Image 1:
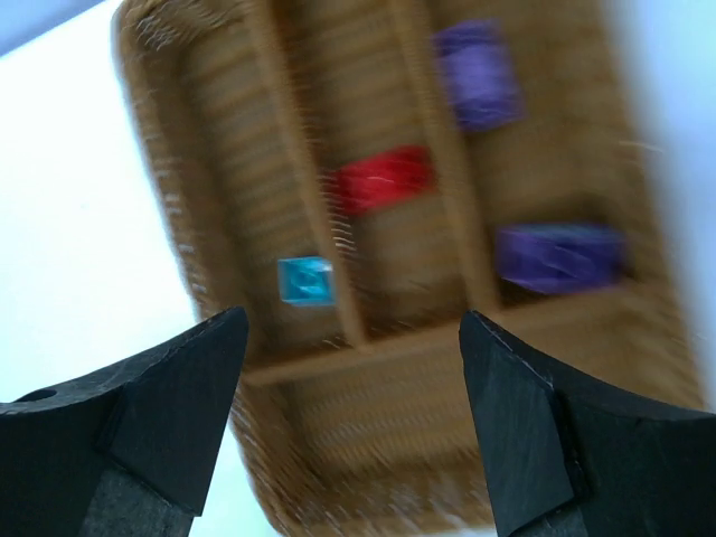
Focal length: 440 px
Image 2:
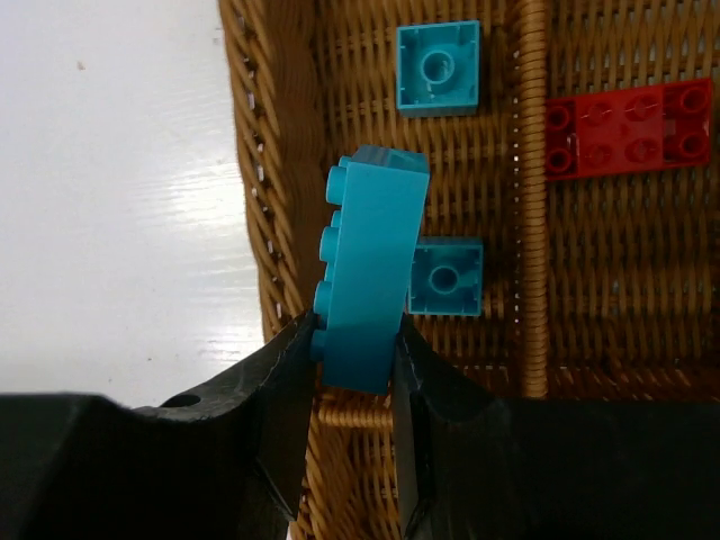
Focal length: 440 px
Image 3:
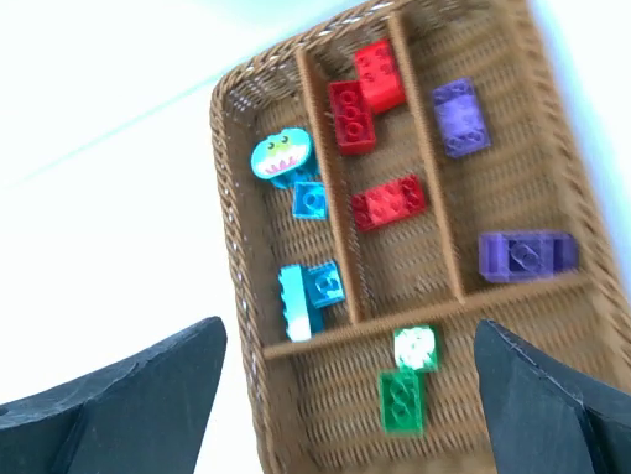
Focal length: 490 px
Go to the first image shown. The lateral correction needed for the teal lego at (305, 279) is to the left.
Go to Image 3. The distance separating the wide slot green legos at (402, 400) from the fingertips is 25.7 centimeters.
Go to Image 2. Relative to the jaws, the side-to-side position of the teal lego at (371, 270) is 0.6 centimeters right.
